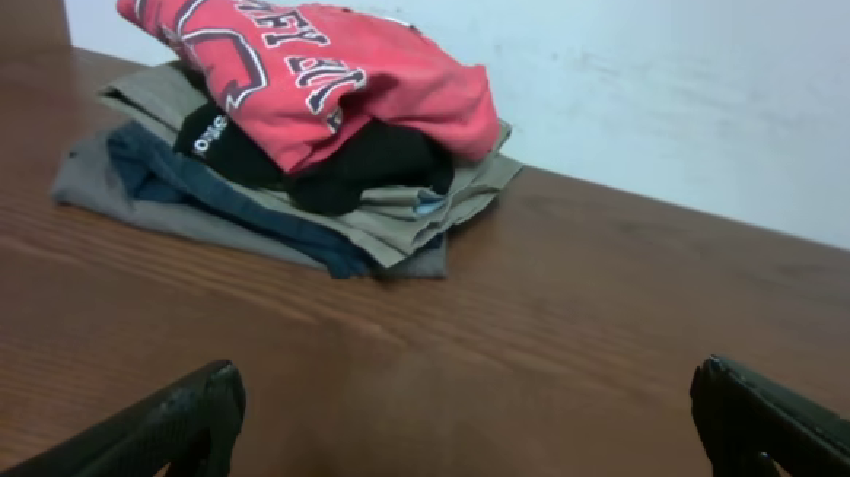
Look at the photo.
**Is the black garment at (390, 155) beyond where the jaws end up after a 100 millimetres advance along their pointing direction?
Options: Yes | No**
Yes

**Is the black garment at (390, 155) leftward or rightward of the gripper?
Options: left | right**
left

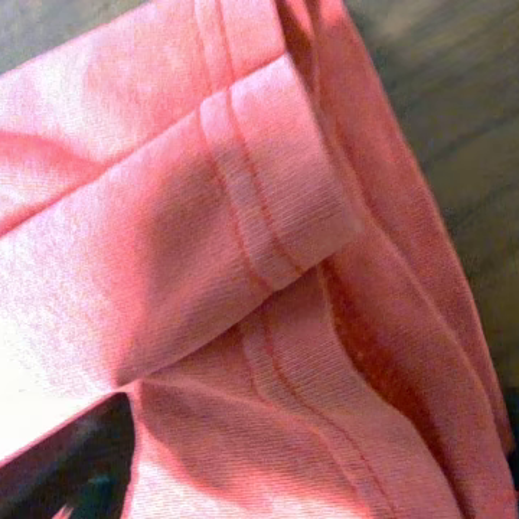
**Is the fabric at (150, 228) leftward or rightward of the gripper?
Options: left | right**
left

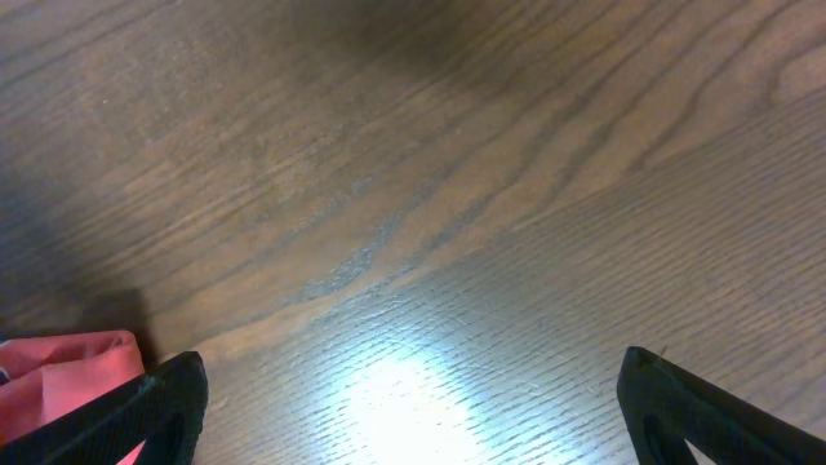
**Is the fabric at (61, 370) leftward or rightward of the gripper?
Options: right | left**
left

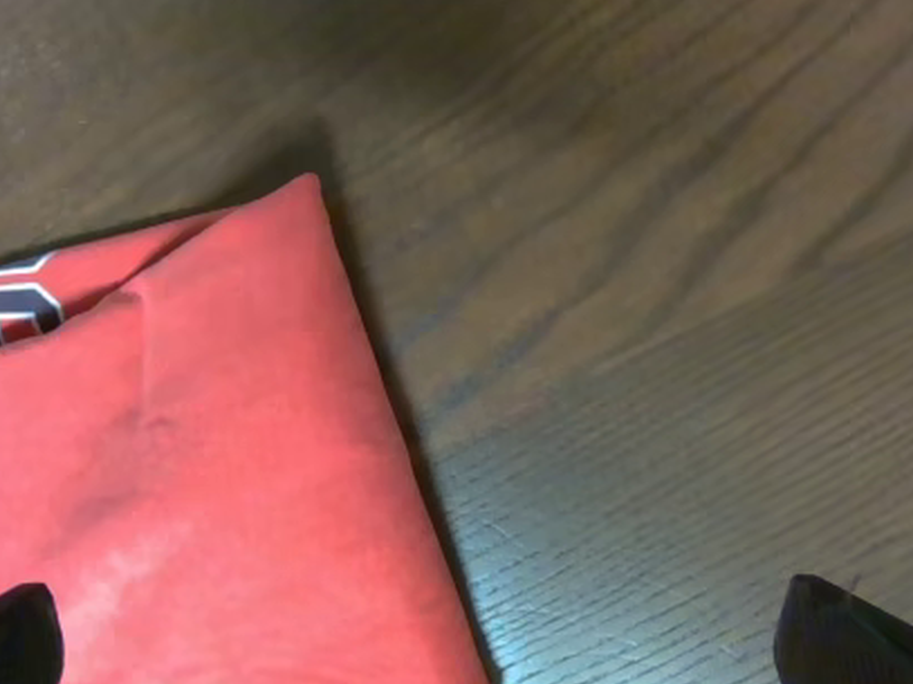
**Is the fabric at (146, 458) leftward or rightward of the gripper?
Options: right | left**
left

